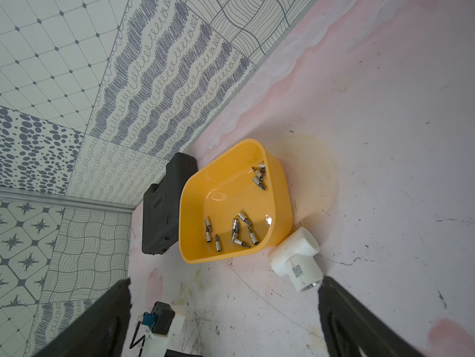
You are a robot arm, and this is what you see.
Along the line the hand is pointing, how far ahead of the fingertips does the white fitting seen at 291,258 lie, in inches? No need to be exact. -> 5 inches.
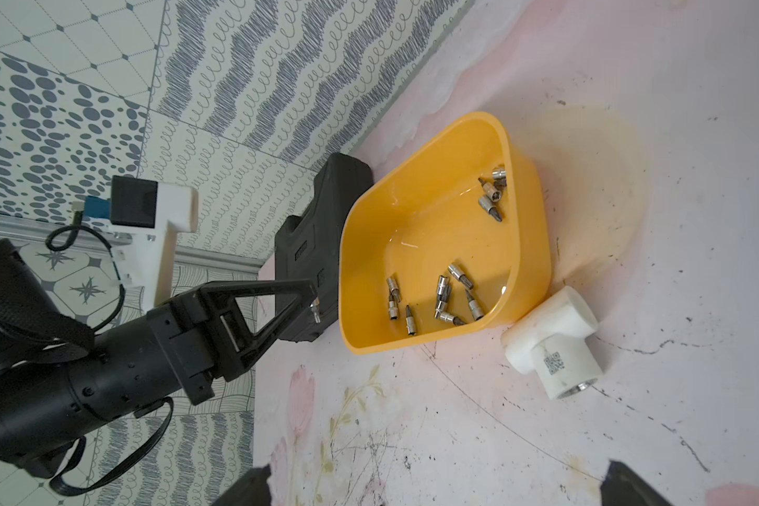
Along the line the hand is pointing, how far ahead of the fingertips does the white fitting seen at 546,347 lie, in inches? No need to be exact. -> 5 inches.
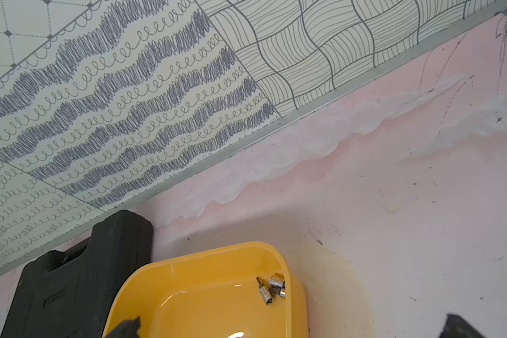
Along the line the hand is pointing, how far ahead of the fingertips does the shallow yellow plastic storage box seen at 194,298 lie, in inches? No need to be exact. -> 9 inches.
